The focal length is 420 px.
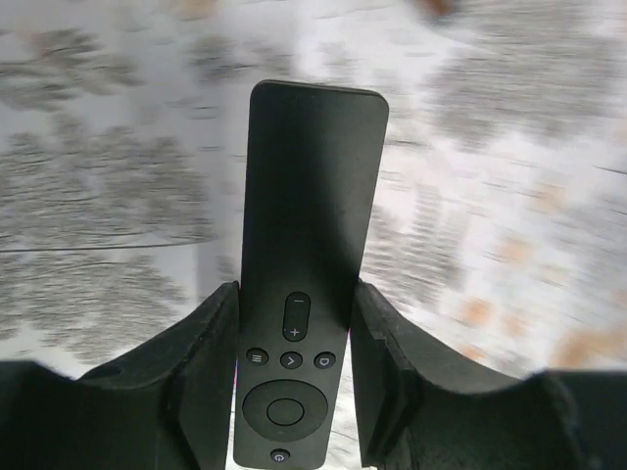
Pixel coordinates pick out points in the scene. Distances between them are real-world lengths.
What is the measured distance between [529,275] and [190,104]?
0.718ft

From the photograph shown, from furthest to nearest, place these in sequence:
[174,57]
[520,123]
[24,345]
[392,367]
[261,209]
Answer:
[520,123]
[24,345]
[174,57]
[261,209]
[392,367]

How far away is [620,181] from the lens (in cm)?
25.5

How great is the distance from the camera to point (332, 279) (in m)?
0.133

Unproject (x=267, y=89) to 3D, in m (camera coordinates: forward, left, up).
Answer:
(0.110, 0.012, 0.038)

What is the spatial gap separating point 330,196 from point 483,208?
135 millimetres

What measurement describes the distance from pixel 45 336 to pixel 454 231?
20.0 centimetres

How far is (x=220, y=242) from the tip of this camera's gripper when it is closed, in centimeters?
5.3

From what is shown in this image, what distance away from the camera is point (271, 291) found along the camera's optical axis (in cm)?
13.3

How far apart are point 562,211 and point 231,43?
0.679 feet

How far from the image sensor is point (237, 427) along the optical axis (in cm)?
15.9

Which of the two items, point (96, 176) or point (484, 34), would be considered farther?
point (484, 34)

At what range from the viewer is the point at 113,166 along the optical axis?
0.518 feet

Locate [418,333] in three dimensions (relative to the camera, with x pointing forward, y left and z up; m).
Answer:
(0.096, -0.024, -0.023)

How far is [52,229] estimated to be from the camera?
0.159 metres

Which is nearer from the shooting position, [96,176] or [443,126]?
[96,176]

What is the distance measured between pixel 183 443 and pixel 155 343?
28mm

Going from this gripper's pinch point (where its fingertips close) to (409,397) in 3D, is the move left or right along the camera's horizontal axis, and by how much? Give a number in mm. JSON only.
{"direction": "right", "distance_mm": 19}

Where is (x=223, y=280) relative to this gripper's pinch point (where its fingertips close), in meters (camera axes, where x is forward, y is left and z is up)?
(0.043, 0.036, 0.000)

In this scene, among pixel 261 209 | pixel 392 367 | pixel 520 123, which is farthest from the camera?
pixel 520 123

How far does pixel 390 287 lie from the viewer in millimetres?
226

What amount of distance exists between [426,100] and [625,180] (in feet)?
0.509

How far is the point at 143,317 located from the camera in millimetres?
186

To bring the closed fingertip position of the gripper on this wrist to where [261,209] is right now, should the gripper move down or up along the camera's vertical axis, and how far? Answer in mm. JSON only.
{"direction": "up", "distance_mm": 28}

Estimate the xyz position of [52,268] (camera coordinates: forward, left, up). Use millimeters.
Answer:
(164, 104, -13)

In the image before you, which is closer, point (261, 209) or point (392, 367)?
point (392, 367)

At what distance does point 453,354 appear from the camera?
0.084 m
